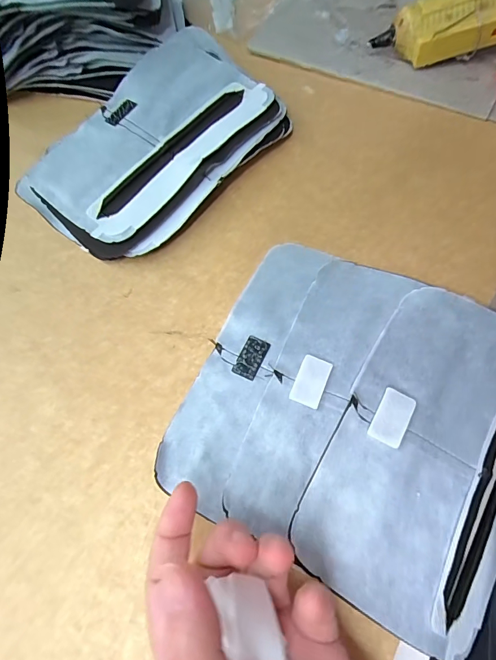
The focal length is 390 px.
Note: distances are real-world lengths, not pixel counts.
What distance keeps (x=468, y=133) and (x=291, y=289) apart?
215 millimetres

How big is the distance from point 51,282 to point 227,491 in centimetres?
19.9

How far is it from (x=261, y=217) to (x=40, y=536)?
0.26 m

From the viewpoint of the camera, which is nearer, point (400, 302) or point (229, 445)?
point (229, 445)

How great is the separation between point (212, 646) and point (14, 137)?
1.403 ft

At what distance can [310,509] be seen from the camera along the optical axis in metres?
0.22

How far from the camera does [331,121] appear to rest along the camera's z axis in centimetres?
34.3

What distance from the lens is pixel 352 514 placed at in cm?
21.5

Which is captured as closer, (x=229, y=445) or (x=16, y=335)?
(x=229, y=445)

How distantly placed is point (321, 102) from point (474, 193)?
0.525ft

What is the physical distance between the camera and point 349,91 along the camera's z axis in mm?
359

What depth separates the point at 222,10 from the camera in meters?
0.39

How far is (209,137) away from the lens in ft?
1.01

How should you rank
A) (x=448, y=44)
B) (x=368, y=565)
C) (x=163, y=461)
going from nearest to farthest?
(x=368, y=565) < (x=163, y=461) < (x=448, y=44)

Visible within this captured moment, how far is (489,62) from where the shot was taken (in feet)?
1.17

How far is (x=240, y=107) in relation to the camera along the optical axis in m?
0.32

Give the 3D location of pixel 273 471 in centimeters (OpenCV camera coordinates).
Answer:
(1.5, 8.4, 23.0)

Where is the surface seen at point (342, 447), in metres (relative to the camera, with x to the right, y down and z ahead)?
(0.057, 0.070, 0.231)

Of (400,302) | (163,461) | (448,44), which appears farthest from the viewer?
(448,44)

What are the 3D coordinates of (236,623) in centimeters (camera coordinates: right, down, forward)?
(-0.4, 11.8, 15.4)

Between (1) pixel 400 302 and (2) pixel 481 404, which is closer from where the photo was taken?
(2) pixel 481 404

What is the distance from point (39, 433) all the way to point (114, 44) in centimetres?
33.8

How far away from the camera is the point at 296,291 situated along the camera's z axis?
0.907ft
